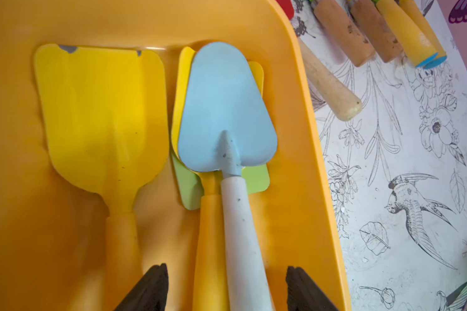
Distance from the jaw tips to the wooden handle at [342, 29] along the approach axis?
approx. 7.4 inches
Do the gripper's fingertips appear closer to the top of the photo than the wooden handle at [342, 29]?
no
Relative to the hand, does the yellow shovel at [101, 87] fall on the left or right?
left
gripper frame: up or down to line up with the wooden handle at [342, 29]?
up
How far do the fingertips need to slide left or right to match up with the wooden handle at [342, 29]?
4.6 inches right
